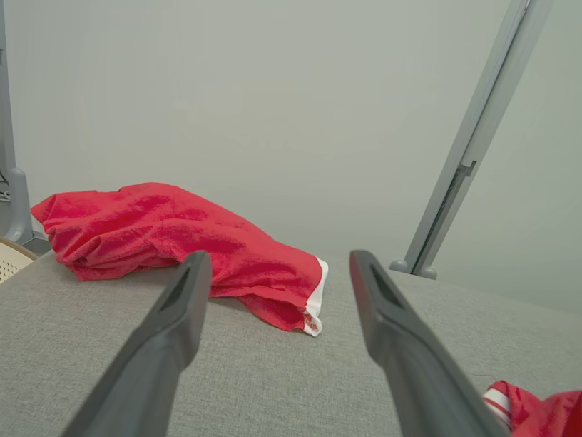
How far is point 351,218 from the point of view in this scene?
2.637 feet

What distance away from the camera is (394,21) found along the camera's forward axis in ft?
2.18

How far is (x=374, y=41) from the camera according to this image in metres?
0.68

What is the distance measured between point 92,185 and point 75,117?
15.3 cm

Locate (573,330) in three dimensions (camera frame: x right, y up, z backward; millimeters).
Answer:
(391, -154, -467)

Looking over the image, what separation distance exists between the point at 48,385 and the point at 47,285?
5.01 inches

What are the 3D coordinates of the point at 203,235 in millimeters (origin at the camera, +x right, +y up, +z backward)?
(-83, -16, -335)

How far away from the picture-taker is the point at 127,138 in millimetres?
772

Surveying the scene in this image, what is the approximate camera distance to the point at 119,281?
34.8cm

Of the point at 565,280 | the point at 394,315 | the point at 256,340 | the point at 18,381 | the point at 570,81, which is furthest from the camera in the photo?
the point at 565,280

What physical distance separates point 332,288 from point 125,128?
606 millimetres

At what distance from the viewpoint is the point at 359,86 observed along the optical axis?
0.71 metres

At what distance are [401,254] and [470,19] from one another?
490 mm

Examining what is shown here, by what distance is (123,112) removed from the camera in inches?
29.62

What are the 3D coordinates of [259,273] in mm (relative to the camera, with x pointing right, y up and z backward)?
(-30, -53, -343)

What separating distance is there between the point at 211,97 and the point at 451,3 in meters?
0.49

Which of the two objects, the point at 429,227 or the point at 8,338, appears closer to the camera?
the point at 8,338

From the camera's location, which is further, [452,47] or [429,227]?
[429,227]

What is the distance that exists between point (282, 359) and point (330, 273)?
174 mm

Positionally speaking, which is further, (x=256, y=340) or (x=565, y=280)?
(x=565, y=280)

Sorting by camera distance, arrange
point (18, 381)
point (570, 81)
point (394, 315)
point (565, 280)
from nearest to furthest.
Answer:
point (394, 315)
point (18, 381)
point (570, 81)
point (565, 280)

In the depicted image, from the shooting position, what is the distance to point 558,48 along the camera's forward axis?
65.4cm

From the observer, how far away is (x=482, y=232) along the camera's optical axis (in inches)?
31.23
